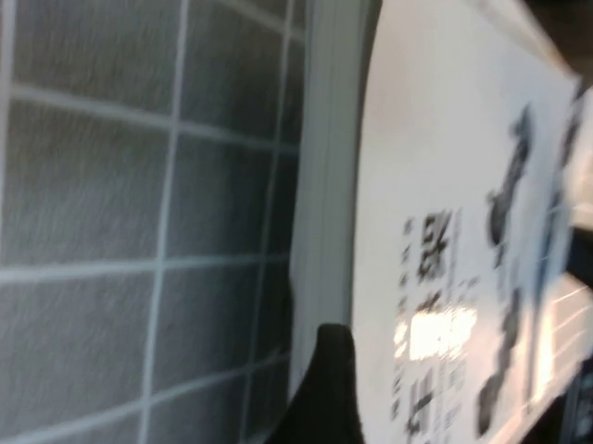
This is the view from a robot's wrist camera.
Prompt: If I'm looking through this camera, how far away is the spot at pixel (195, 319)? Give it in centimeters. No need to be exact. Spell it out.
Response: eighteen centimetres

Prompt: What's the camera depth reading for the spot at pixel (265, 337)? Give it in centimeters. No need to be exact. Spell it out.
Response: twenty-two centimetres

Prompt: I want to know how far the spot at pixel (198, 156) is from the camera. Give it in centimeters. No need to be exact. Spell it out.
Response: eighteen centimetres

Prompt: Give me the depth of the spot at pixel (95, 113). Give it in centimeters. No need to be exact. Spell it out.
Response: fifteen centimetres

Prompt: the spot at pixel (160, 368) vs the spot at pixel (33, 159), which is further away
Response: the spot at pixel (160, 368)

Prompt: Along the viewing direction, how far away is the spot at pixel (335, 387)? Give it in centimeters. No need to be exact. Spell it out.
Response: nine centimetres

